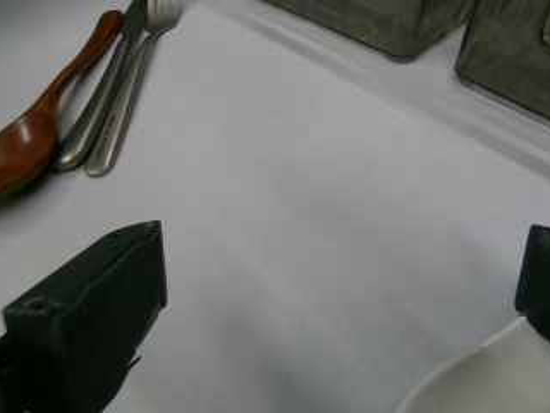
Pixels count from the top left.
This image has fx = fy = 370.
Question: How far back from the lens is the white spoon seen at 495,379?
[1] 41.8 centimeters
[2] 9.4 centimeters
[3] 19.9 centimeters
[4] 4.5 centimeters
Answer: 2

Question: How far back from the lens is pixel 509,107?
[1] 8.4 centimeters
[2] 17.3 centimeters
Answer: 2

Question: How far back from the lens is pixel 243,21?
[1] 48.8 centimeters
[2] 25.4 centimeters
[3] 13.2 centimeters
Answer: 2

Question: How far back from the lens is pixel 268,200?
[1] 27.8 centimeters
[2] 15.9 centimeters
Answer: 2

